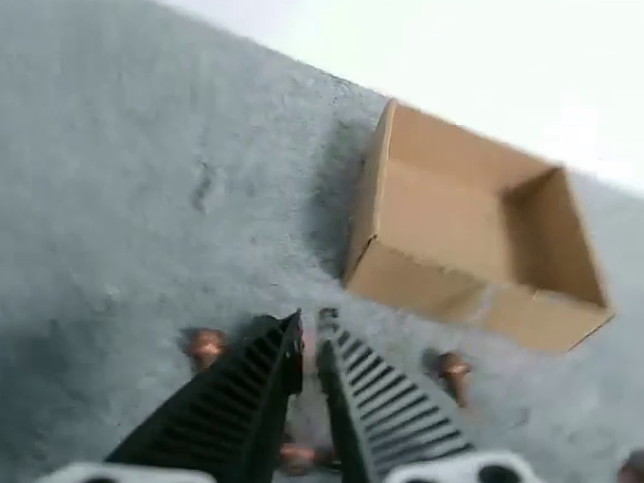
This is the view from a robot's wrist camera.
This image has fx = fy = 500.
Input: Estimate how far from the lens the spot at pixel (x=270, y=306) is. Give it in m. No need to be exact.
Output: 0.28 m.
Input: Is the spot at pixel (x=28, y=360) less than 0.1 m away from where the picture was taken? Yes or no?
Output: no
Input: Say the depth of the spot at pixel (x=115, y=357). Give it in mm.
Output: I'd estimate 237 mm.
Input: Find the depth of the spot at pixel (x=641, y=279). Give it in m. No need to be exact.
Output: It's about 0.40 m away.
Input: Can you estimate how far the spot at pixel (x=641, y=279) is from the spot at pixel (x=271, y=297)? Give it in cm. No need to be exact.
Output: Close to 31 cm.
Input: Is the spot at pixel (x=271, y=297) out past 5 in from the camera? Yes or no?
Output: yes
